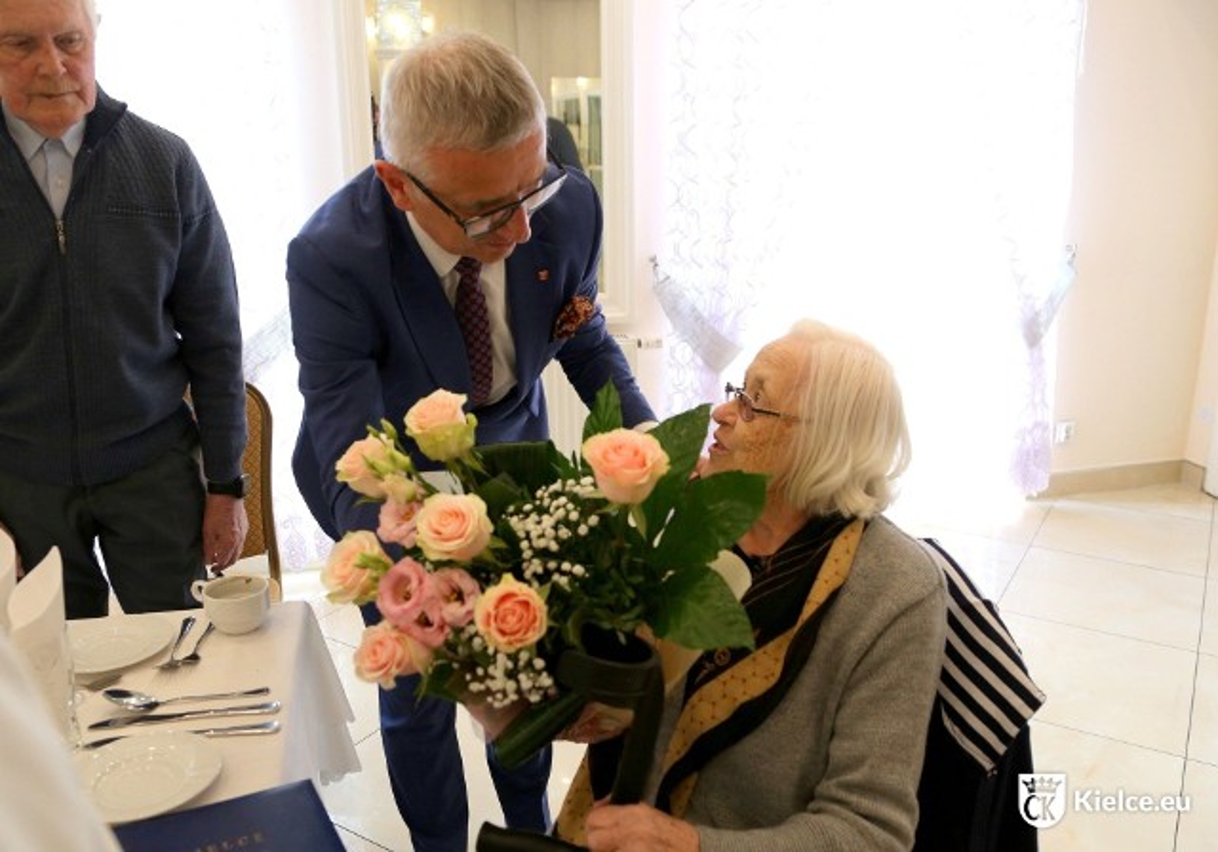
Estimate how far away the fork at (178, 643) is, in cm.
151.6
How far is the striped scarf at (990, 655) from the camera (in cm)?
126.9
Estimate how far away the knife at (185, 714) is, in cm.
133.5
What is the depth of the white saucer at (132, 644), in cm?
151.5
